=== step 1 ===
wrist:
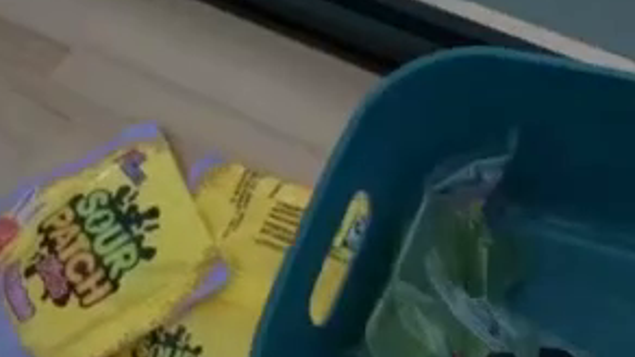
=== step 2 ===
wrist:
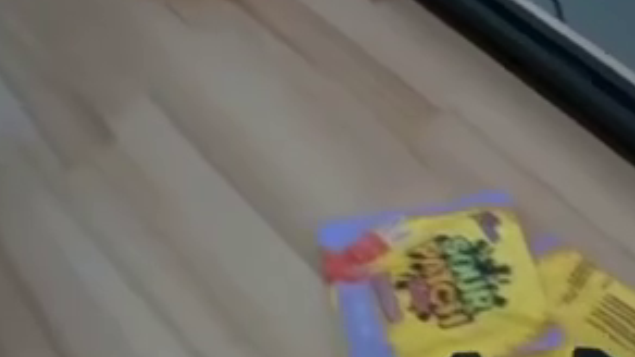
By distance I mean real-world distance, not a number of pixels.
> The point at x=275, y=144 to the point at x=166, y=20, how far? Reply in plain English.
Straight-line distance, the point at x=275, y=144 to the point at x=166, y=20: 0.105 m.
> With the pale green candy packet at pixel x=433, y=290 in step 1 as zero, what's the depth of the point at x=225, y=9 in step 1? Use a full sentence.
Along the depth axis, the point at x=225, y=9 in step 1 lies beyond the pale green candy packet at pixel x=433, y=290 in step 1 by 0.122 m.
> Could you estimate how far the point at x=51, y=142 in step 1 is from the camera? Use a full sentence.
Seen from the camera, the point at x=51, y=142 in step 1 lies at a depth of 0.264 m.
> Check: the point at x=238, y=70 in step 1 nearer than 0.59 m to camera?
Yes
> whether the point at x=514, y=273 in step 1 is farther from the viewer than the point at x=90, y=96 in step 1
No
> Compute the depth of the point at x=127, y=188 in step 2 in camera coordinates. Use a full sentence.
Looking through the camera, the point at x=127, y=188 in step 2 is about 0.326 m away.
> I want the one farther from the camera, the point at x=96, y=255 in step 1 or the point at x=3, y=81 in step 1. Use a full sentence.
Of the pair the point at x=96, y=255 in step 1 and the point at x=3, y=81 in step 1, the one farther out is the point at x=3, y=81 in step 1.
